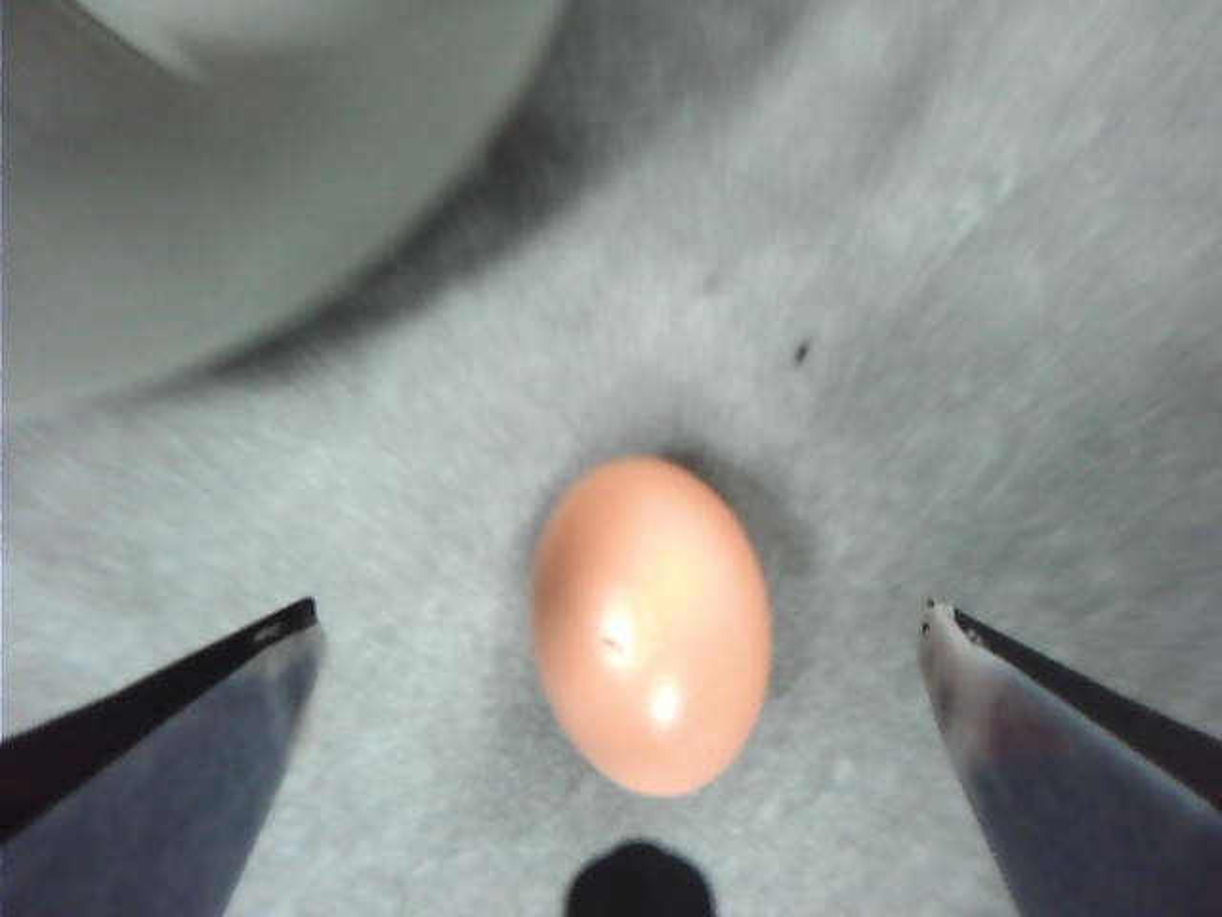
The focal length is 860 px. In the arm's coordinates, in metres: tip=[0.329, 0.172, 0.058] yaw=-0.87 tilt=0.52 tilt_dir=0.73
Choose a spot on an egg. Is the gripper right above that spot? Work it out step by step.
Egg: at (652, 619)
Where the gripper would land: (626, 617)
Offset right in the picture ≈ 0.005 m
Offset up in the picture ≈ 0.000 m
Picture right, in the arm's axes = (cos(yaw), sin(yaw)) = (cos(-0.87), sin(-0.87)) = (0.645, -0.764)
Picture up, in the arm's axes = (-sin(yaw), cos(yaw)) = (0.764, 0.645)
Move = offset right × picture right + offset up × picture up = 0.005 × (0.645, -0.764) + 0.000 × (0.764, 0.645) = (0.003, -0.004) m
Target = tip + move = (0.329, 0.172) + (0.003, -0.004) = (0.332, 0.168) m
Length of the move = √(0.003² + (-0.004)²) = 0.005 m
Lined up (within 0.02 m)? 0.005 < 0.02, so yes
